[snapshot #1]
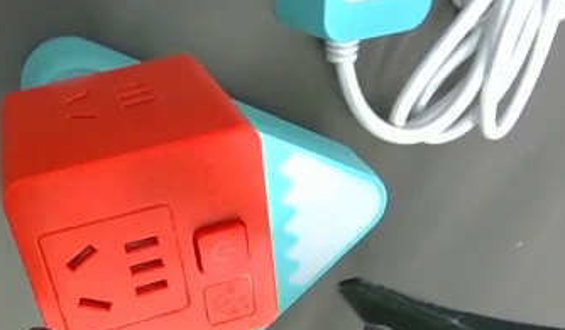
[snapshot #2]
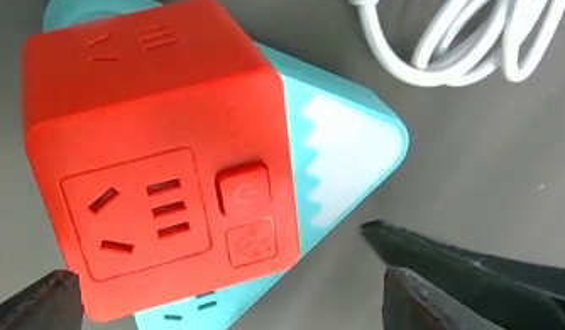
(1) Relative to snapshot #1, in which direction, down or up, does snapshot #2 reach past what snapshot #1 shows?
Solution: down
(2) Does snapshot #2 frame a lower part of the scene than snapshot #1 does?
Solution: yes
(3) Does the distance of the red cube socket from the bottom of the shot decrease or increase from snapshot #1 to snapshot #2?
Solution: increase
